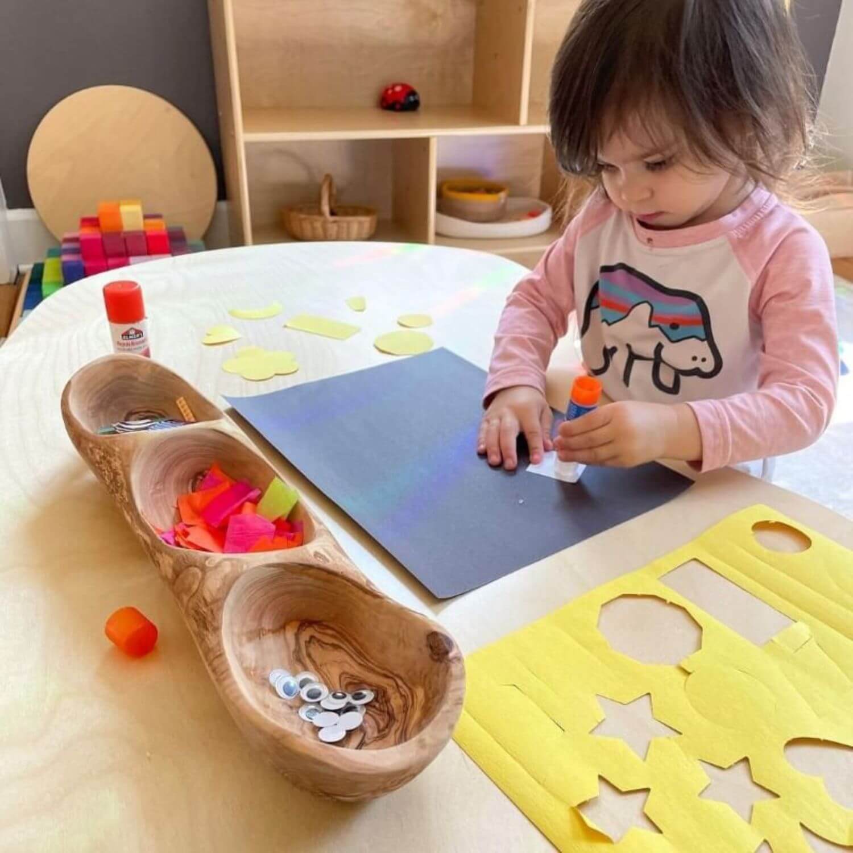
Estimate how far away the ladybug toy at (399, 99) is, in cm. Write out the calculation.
Edge pixels: (378, 98), (420, 98)
Actual size ≈ 10.8 cm
Size in pixels = 420 - 378 = 42 px
Focal length ≈ 810 px
Depth = focal length × actual size / size in pixels = 810 × 10.8 / 42 = 208.3 cm
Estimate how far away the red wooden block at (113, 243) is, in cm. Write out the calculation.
Edge pixels: (102, 244), (126, 244)
Actual size ≈ 5.2 cm
Size in pixels = 126 - 102 = 24 px
Depth = focal length × actual size / size in pixels = 810 × 5.2 / 24 = 175.5 cm
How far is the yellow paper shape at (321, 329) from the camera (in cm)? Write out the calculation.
Edge pixels: (289, 319), (355, 334)
Actual size ≈ 7.6 cm
Size in pixels = √((355 - 289)² + (334 - 319)²) = 68 px
Depth = focal length × actual size / size in pixels = 810 × 7.6 / 68 = 90.5 cm
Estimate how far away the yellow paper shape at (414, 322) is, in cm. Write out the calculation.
Edge pixels: (397, 321), (432, 321)
Actual size ≈ 4.1 cm
Size in pixels = 432 - 397 = 35 px
Depth = focal length × actual size / size in pixels = 810 × 4.1 / 35 = 94.9 cm
